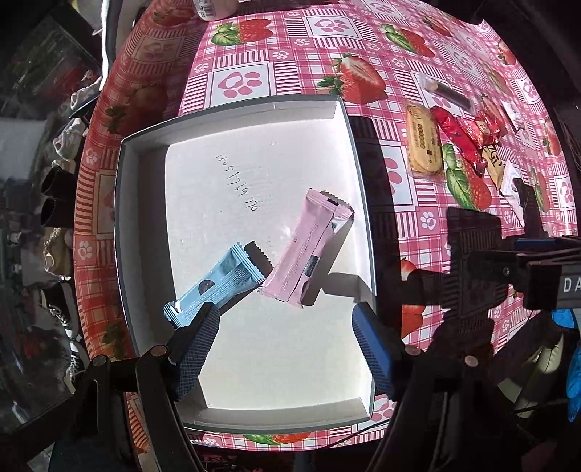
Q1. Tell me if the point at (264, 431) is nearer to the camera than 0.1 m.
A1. no

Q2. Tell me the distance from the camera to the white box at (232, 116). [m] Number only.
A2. 0.171

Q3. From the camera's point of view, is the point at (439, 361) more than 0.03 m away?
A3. yes

